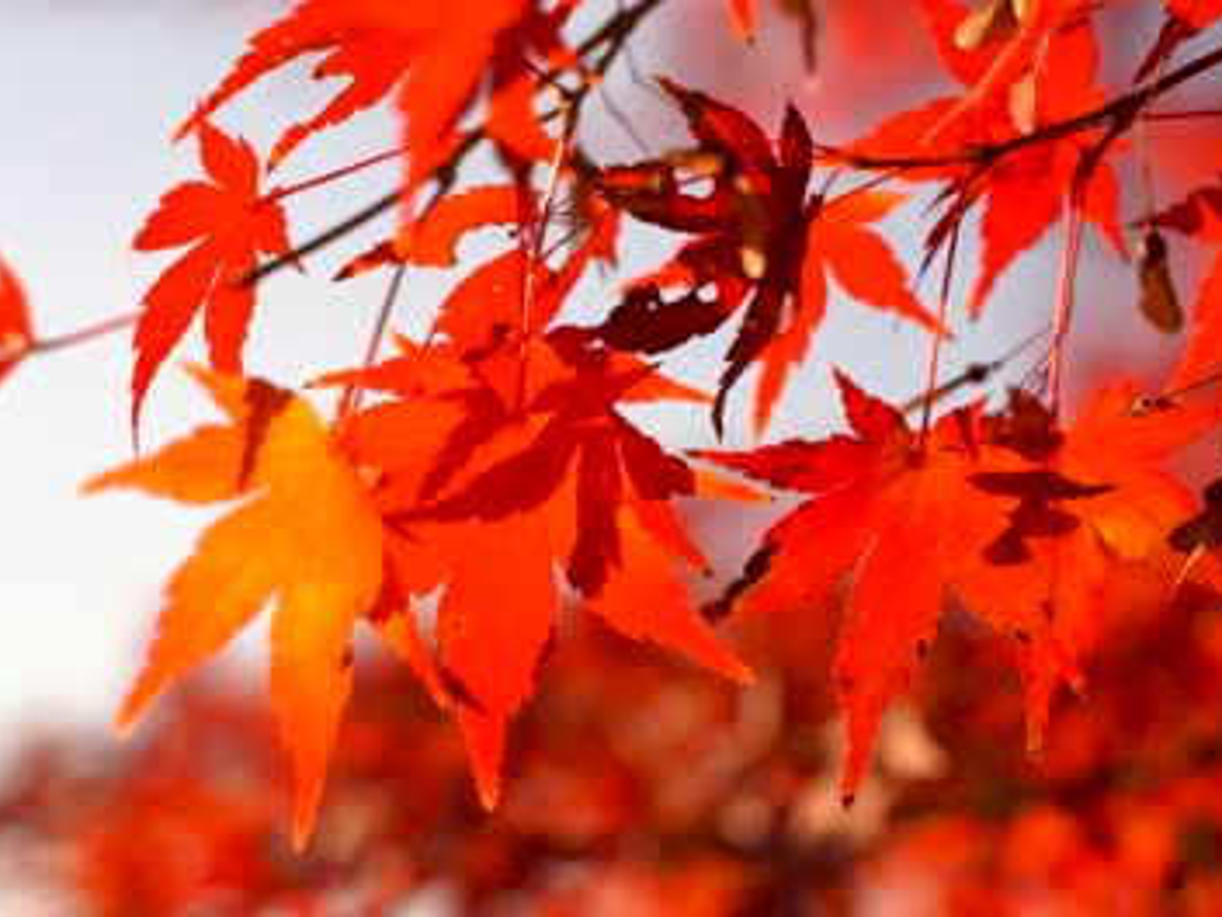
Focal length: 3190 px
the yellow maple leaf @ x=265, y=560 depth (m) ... 0.412
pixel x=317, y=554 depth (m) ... 0.412
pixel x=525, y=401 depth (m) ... 0.428
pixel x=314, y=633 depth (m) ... 0.409
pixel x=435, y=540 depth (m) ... 0.425
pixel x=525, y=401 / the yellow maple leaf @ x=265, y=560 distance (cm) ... 4.2
